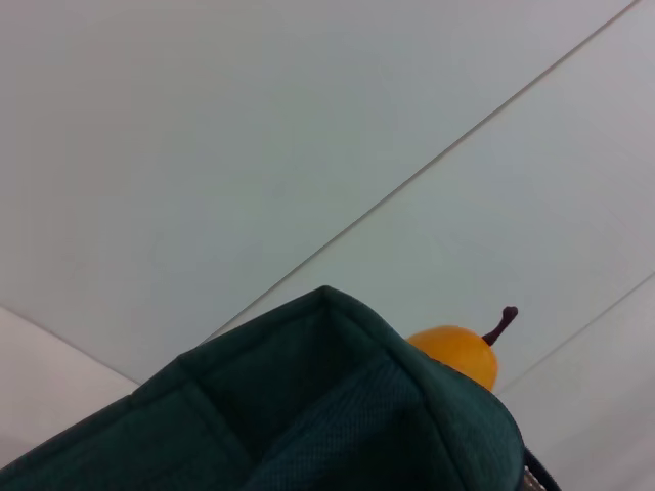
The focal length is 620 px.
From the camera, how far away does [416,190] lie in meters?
0.490

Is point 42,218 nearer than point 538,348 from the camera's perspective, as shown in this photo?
Yes

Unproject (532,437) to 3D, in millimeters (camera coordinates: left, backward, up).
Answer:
(-289, -861, -259)

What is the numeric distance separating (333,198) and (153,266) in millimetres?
137

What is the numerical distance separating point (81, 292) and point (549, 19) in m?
0.374

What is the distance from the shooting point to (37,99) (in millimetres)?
336

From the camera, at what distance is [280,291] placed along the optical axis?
0.492m

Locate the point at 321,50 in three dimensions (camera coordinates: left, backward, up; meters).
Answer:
(0.000, -0.386, 0.122)

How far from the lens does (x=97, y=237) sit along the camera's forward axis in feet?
1.304

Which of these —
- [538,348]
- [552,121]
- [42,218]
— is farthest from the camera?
[538,348]

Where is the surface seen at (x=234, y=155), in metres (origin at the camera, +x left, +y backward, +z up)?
(0.056, -0.403, 0.060)

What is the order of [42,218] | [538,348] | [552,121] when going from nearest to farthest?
[42,218]
[552,121]
[538,348]

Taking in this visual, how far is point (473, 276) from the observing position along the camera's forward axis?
23.11 inches

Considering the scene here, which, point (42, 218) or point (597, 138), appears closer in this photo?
point (42, 218)

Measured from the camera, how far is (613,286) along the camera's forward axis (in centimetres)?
71.0

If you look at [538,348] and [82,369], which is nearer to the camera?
[82,369]

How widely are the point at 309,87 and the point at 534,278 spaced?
34.9cm

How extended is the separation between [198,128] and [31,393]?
0.182 metres

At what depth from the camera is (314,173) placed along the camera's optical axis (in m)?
0.438

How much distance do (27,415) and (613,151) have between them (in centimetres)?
50.8

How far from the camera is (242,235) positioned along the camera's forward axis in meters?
0.443

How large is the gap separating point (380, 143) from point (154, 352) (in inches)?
9.07

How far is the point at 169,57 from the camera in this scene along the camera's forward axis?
0.351 m
